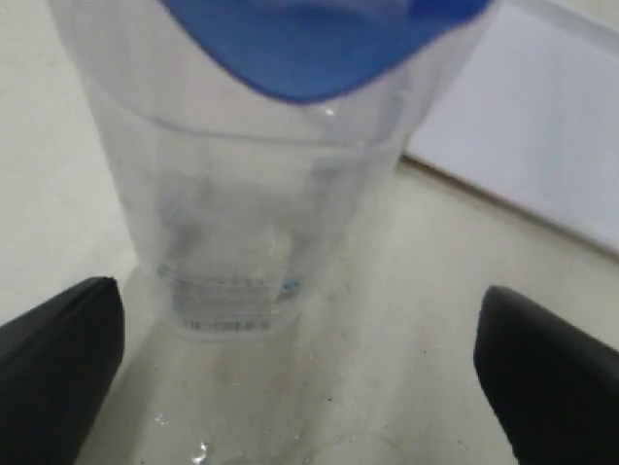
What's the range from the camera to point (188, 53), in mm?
254 mm.
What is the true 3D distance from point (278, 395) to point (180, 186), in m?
0.099 m.
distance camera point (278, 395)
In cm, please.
17.9 cm.
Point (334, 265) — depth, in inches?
8.3 in.
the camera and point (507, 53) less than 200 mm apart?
No.
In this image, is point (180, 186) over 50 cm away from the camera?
No.
